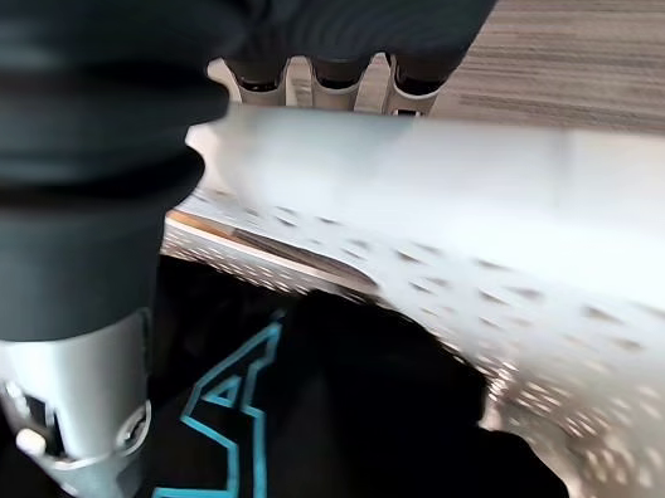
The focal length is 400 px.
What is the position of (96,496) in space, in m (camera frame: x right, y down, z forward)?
(-0.049, 0.051, 0.077)

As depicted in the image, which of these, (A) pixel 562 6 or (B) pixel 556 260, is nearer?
(B) pixel 556 260

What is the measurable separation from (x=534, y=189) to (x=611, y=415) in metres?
0.090

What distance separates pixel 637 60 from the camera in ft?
1.944

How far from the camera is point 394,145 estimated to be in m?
0.082

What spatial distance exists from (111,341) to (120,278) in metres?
0.013

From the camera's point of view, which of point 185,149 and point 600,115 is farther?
point 600,115

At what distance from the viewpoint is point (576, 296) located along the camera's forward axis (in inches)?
3.26

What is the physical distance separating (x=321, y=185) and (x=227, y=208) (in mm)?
42

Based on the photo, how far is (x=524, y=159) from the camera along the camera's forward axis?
0.077 metres

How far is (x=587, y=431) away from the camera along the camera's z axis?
0.153m

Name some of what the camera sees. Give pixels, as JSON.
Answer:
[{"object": "black garment", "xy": [330, 449]}]

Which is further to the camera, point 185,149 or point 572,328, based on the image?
point 572,328

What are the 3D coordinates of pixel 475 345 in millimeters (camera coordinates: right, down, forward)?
(47, 32, 136)

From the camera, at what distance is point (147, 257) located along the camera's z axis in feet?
0.191

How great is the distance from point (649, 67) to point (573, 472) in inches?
24.72

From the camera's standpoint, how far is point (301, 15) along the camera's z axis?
2.96 inches

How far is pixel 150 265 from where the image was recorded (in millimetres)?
60
